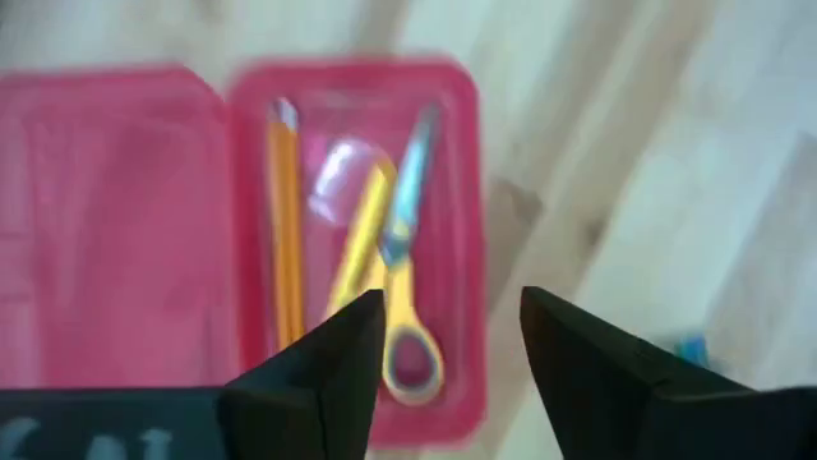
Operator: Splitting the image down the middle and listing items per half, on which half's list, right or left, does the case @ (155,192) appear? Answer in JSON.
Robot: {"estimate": "left"}
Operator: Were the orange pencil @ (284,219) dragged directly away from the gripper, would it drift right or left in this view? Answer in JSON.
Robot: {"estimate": "left"}
